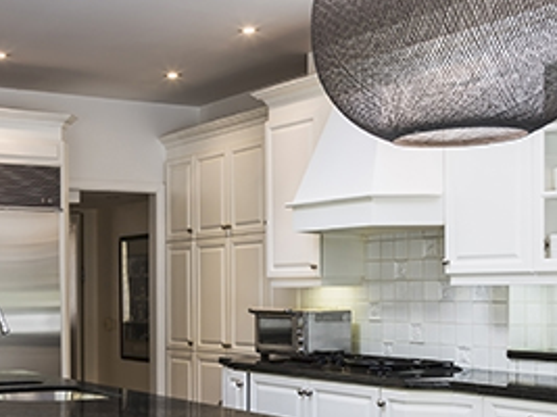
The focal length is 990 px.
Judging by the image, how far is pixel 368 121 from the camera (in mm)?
1732

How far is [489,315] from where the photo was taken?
16.3 ft

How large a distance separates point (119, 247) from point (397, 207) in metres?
4.09

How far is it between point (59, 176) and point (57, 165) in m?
0.07

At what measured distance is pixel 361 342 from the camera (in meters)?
5.67

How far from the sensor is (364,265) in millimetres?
5660

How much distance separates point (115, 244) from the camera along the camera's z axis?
27.9ft

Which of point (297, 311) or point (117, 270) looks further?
point (117, 270)

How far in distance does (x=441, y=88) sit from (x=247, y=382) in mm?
3973

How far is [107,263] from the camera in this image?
28.6ft

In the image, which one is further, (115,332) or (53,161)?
(115,332)

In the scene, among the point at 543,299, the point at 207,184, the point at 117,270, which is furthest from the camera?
the point at 117,270

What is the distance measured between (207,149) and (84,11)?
2.03 metres

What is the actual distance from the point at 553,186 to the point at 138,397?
6.74 feet

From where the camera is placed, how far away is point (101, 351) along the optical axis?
8.79m

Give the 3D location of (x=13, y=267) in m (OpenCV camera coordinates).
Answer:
(-1.65, 0.37, 5.99)

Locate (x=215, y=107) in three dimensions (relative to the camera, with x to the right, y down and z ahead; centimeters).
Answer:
(-48, -75, 744)

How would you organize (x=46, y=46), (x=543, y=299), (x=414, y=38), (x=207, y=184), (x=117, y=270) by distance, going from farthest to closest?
(x=117, y=270) → (x=207, y=184) → (x=46, y=46) → (x=543, y=299) → (x=414, y=38)

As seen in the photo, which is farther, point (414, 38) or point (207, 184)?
point (207, 184)

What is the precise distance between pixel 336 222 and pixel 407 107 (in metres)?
3.40

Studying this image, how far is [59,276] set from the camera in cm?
616

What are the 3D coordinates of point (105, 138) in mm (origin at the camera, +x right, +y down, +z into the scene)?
(-1250, -503, 7052)

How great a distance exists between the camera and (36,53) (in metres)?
5.73
